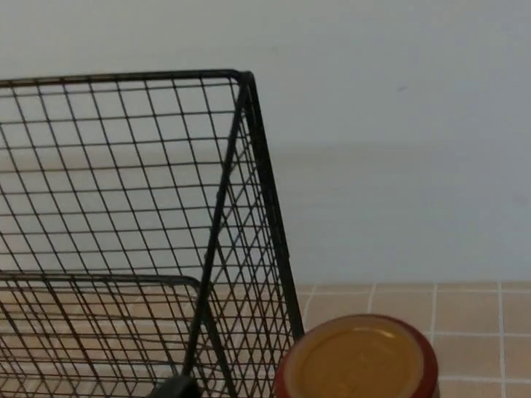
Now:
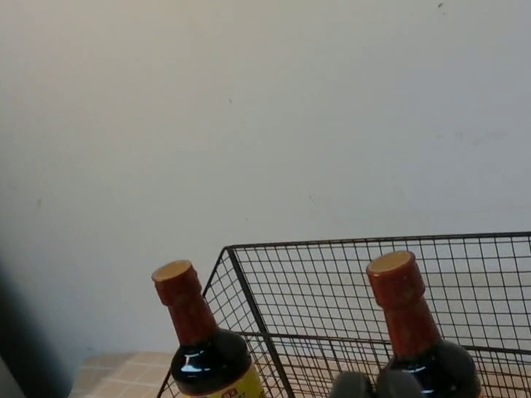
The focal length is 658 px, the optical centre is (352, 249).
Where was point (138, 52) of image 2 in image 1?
out of view
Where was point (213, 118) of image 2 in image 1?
out of view
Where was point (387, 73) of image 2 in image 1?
out of view
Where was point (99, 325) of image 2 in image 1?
out of view
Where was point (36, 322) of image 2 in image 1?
out of view
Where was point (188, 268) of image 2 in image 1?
out of view
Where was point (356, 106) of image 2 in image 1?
out of view
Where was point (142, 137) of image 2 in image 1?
out of view
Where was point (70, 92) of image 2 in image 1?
out of view
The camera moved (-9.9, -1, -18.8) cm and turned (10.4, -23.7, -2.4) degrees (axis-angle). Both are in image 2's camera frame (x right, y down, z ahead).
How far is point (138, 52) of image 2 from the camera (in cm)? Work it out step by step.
Same point in image 1: out of view, so can't triangulate
Depth ≈ 72.3 cm
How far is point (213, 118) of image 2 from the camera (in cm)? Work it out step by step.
Same point in image 1: out of view, so can't triangulate
Depth ≈ 72.6 cm
